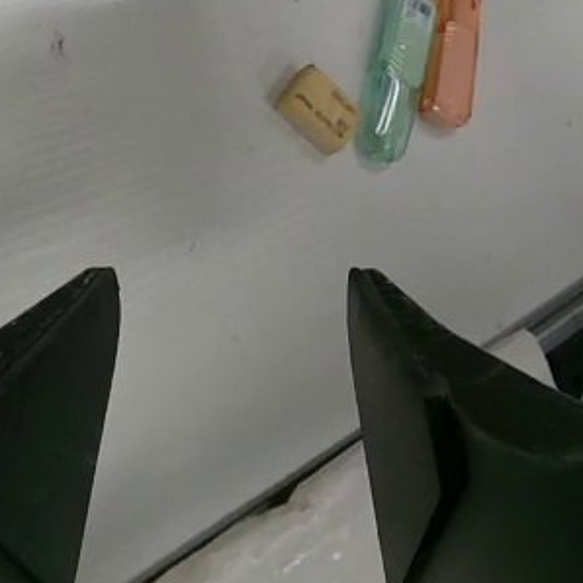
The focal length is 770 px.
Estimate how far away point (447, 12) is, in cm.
36.3
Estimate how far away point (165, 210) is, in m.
0.29
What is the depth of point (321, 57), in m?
0.34
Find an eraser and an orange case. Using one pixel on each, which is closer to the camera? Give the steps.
Eraser: at (315, 108), depth ≈ 31.4 cm
Orange case: at (452, 71), depth ≈ 35.2 cm
Compare the depths: 31.4 < 35.2
Answer: eraser
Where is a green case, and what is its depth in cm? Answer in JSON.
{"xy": [394, 73], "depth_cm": 33.7}
